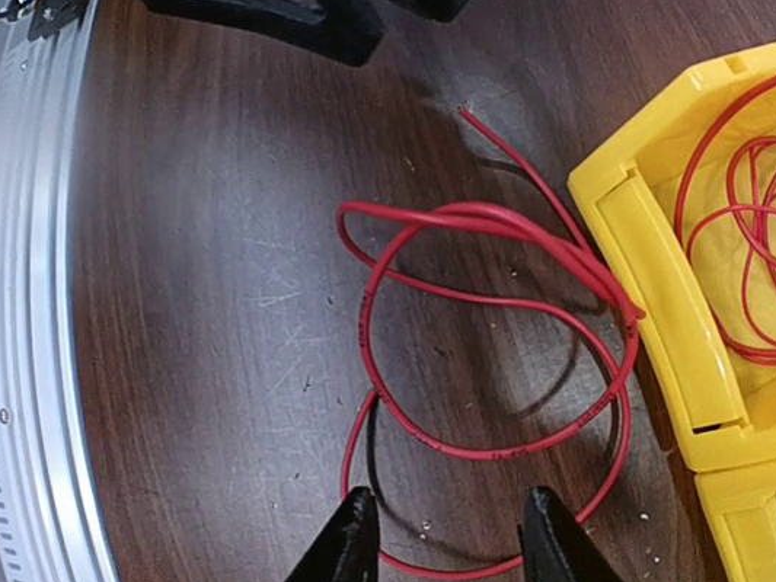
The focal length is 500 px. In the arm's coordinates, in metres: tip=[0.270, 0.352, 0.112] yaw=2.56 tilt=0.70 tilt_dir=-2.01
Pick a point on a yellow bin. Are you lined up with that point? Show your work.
Yellow bin: pixel (741, 412)
Going straight down, the gripper lands at: (477, 455)
Offset right in the picture ~ 0.090 m
Offset up in the picture ~ 0.012 m
Picture right, in the arm's axes = (cos(yaw), sin(yaw)) = (cos(2.56), sin(2.56)) = (-0.836, 0.549)
Picture up, in the arm's axes = (-sin(yaw), cos(yaw)) = (-0.549, -0.836)
Move = offset right * picture right + offset up * picture up = 0.090 * (-0.836, 0.549) + 0.012 * (-0.549, -0.836) = (-0.082, 0.039) m
Target = tip + move = (0.270, 0.352) + (-0.082, 0.039) = (0.188, 0.391) m
Distance to move = sqrt((-0.082)**2 + 0.039**2) = 0.091 m
Lined up (within 0.02 m)? 0.091 >= 0.02, so no
